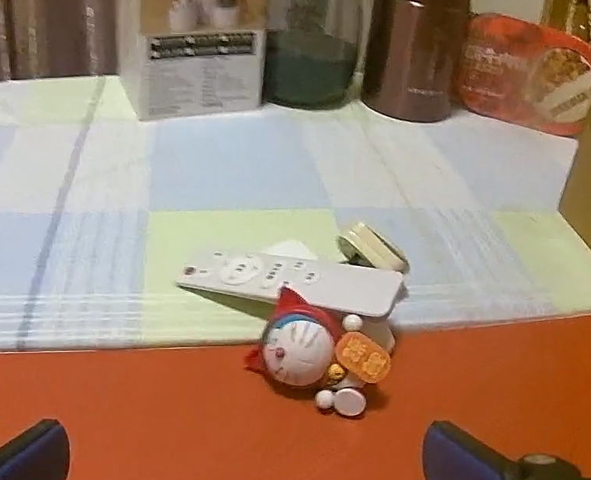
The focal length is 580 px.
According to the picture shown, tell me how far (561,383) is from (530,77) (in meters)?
0.448

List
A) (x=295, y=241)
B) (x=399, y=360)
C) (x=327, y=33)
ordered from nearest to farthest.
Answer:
(x=399, y=360) → (x=295, y=241) → (x=327, y=33)

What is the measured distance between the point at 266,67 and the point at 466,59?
0.250 meters

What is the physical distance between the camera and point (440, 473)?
0.403 ft

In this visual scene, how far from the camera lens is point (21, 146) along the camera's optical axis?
0.510m

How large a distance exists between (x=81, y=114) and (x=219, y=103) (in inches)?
5.78

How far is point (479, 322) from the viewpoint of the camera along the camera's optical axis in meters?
0.383

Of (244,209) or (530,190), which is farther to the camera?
(530,190)

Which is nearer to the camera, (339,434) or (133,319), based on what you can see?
(339,434)

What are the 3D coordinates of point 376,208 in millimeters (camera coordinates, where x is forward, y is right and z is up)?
(484, 68, 26)

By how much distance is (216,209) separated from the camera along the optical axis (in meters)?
0.456

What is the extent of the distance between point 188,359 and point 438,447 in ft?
0.744

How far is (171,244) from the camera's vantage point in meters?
0.414

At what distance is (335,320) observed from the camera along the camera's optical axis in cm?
31.5

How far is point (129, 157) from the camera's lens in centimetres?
51.1

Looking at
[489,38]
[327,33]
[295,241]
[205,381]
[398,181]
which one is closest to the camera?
[205,381]

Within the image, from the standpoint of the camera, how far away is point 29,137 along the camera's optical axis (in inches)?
20.72

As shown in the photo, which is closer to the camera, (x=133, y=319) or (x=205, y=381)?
(x=205, y=381)

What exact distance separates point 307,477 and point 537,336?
7.93 inches

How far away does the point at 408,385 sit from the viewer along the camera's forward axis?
0.331 m

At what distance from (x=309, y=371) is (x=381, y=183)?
0.261 metres

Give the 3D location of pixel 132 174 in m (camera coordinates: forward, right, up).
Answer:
(0.489, -0.141, 0.059)

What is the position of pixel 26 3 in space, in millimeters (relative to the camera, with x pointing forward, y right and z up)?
(1216, -633, 587)
